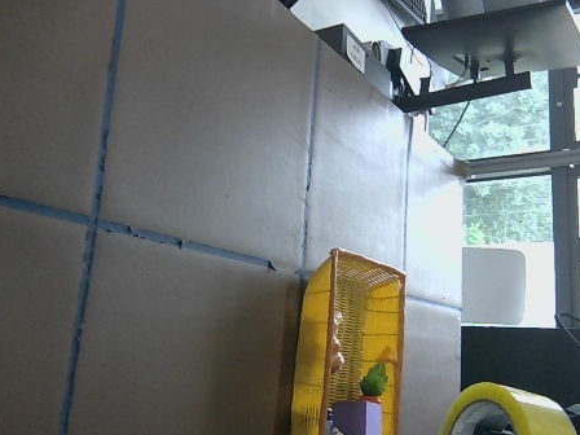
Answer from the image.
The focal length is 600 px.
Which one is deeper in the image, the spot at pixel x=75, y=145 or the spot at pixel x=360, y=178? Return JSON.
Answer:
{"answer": "spot at pixel x=360, y=178"}
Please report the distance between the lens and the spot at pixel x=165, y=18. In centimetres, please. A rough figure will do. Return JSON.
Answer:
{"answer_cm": 71}
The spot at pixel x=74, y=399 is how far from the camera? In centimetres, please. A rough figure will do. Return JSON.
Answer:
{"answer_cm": 57}
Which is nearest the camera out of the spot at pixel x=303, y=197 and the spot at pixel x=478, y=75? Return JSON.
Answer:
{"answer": "spot at pixel x=303, y=197"}
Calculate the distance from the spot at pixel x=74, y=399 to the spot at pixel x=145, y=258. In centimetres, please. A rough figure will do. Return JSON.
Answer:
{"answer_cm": 16}
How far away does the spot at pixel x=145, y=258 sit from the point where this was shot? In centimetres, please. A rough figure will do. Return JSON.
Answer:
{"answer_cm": 65}
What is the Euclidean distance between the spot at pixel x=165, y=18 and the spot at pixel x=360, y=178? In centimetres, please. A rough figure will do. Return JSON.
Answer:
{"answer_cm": 52}
